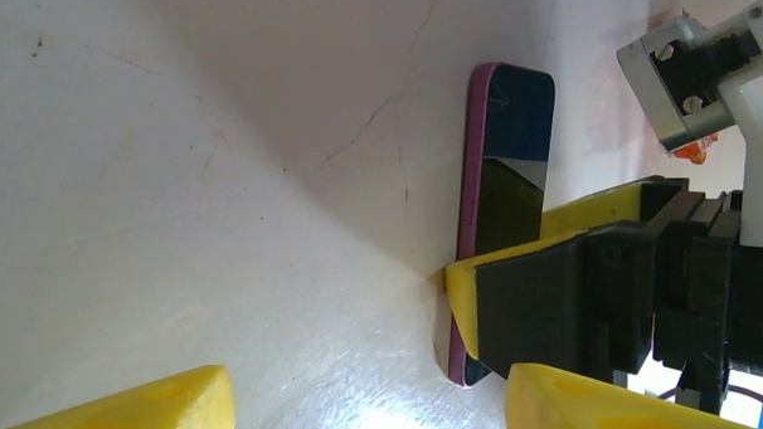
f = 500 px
[request] What's the vertical misalignment between the gripper heading and the phone, seen in the wrist cam, in cm?
[reply] 2cm up
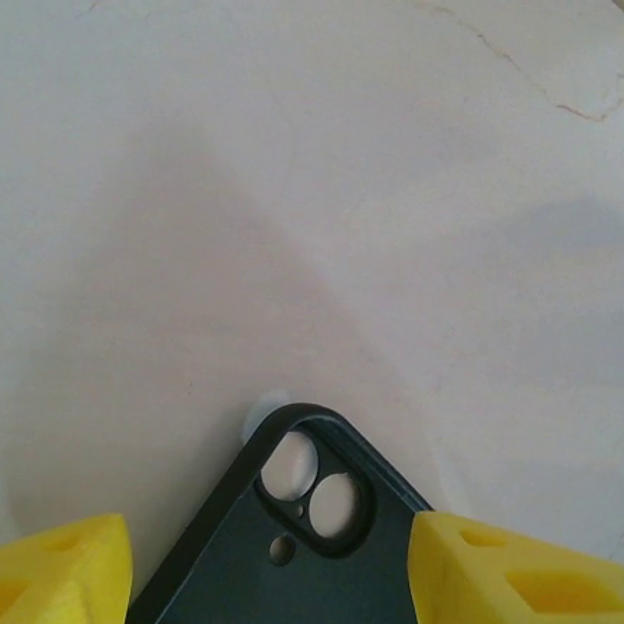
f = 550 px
[request] What's the vertical misalignment between the gripper heading and the black phone case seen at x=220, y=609, seen in the wrist cam, in cm?
[reply] 3cm down
